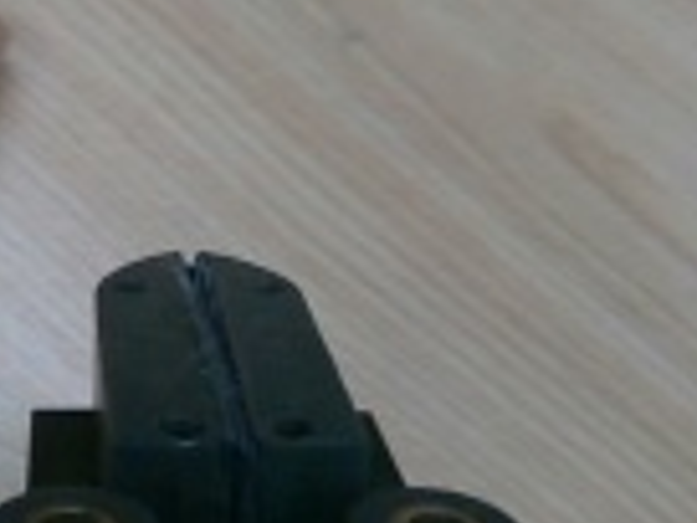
> Can you tell if the spot at pixel column 89, row 43 is more than 8.4 centimetres away from the camera?
Yes
> how far away is the spot at pixel column 402, row 74 from the spot at pixel column 33, row 99
Give it in centimetres. Round it. Spell it out.
Six centimetres
> Find the depth of the spot at pixel column 2, row 458. Give it in centimetres. Round it. Spell it out.
Fifteen centimetres
> Check whether the spot at pixel column 591, row 233 lies at a greater depth than the spot at pixel column 33, row 99.
Yes
> What's the depth of the spot at pixel column 627, row 64 in this frame (centimetres)? Round it. Spell it out.
Twenty centimetres
> Is the spot at pixel column 197, row 33 out past 8 centimetres from the camera?
Yes
> depth from camera for the spot at pixel column 402, row 74
Give it in centimetres. Round it. Spell it out.
Nineteen centimetres
> Let me check the distance from the spot at pixel column 591, row 233 to the spot at pixel column 2, row 458. Give it in centimetres. Round it. Spell it out.
Ten centimetres
